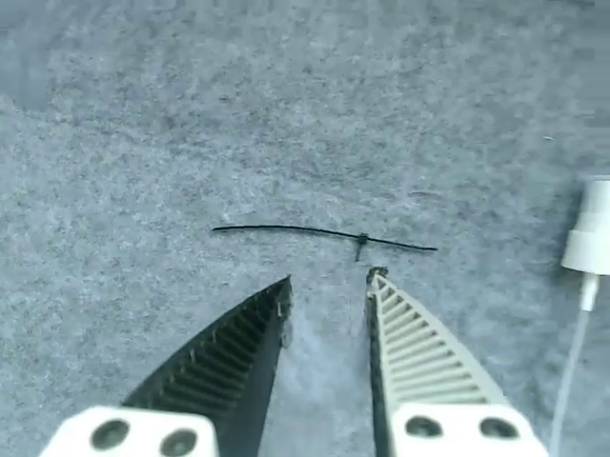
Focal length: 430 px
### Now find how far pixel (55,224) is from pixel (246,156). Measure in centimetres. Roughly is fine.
It's about 11 centimetres.

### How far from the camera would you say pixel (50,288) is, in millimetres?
Around 240 millimetres.

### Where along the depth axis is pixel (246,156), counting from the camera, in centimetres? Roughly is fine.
21 centimetres or so.

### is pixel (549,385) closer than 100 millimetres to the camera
No.

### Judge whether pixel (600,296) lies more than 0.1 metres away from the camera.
Yes.

